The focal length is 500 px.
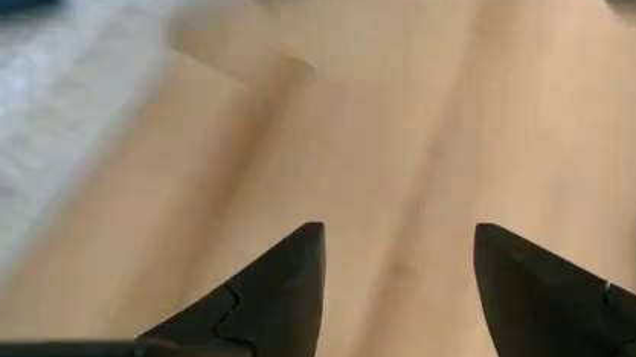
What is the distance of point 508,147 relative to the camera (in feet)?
0.811

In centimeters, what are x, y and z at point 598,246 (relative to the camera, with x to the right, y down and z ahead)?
(14.2, 3.5, 23.9)

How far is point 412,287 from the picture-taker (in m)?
0.217

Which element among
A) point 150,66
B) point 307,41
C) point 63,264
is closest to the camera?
point 63,264

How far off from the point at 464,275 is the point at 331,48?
0.127 m

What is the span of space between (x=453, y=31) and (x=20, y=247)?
224 mm

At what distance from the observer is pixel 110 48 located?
8.79 inches

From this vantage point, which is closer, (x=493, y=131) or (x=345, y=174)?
(x=345, y=174)

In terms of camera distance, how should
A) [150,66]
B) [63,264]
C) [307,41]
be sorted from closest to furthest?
[63,264] < [150,66] < [307,41]

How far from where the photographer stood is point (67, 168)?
0.205 meters

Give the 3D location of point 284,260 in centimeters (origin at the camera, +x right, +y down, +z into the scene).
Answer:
(-0.6, 1.4, 8.7)

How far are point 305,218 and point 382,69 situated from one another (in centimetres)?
8.7

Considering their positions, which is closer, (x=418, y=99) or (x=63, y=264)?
(x=63, y=264)

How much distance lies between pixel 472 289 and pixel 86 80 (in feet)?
0.632

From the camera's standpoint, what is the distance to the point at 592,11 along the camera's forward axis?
28.8 cm

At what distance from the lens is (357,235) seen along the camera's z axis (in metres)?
0.219

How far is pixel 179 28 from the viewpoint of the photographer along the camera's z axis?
234mm

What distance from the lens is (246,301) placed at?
2.84 inches

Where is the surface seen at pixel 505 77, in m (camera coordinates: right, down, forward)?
(0.103, -0.055, 0.260)

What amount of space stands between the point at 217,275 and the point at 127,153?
0.064m

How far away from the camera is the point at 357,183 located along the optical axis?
22.7 centimetres

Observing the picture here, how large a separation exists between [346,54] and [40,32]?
5.38 inches

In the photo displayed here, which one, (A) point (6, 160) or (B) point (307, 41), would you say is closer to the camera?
(A) point (6, 160)
